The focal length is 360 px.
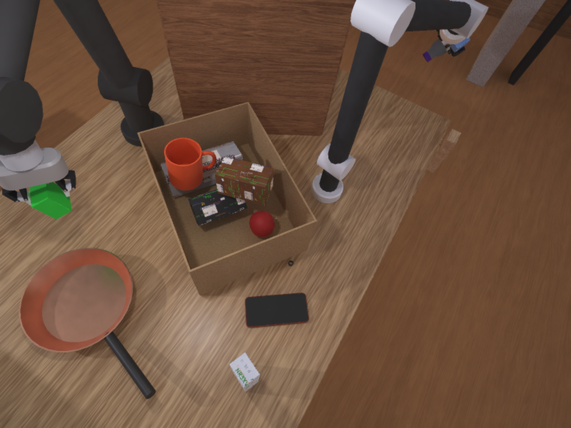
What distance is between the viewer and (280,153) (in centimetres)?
110.8

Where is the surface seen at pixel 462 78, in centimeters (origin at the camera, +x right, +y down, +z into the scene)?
(114.3, -88.0, 229.8)

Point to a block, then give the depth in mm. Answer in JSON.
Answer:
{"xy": [50, 200], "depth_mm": 700}

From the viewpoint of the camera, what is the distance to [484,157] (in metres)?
1.986

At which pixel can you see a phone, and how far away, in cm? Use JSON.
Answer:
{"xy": [276, 309], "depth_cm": 86.6}

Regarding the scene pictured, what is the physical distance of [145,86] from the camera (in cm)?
94.5

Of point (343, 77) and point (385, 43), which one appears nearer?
point (385, 43)

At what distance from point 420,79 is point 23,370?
7.820ft

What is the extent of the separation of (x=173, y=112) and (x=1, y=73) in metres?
0.642

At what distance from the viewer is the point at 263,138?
952 millimetres

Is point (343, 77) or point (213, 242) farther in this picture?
point (343, 77)

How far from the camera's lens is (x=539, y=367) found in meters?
1.458

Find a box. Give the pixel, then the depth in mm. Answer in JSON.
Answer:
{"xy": [245, 180], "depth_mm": 834}

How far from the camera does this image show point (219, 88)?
0.972 meters

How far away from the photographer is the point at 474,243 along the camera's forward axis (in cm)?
171.4

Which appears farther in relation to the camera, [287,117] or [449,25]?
[287,117]

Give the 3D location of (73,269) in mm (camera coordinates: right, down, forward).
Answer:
(-524, 136, 876)

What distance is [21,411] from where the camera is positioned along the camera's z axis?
731 mm

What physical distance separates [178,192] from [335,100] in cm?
63.9

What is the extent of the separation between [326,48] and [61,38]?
6.751 ft
